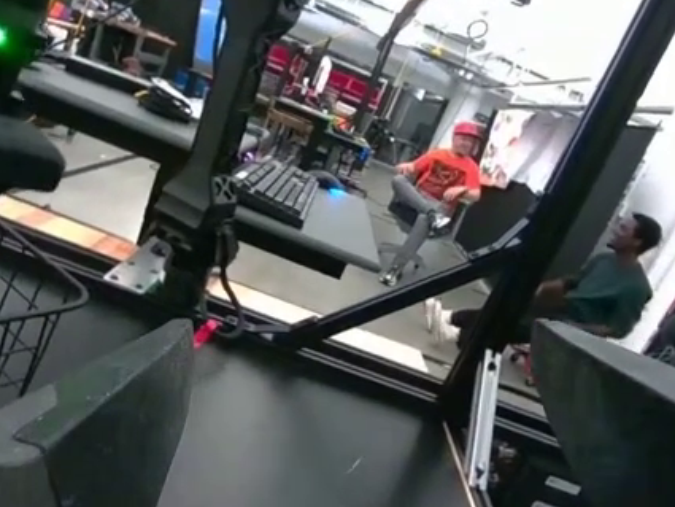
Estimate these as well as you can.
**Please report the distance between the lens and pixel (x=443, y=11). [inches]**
About 172.8 in.

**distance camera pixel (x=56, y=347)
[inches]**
About 18.4 in.

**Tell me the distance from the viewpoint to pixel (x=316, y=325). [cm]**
About 60.1 cm.

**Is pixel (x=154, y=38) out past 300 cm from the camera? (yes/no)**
Yes.

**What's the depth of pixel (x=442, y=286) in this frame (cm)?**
About 58.7 cm.

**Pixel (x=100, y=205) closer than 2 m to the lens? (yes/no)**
No.

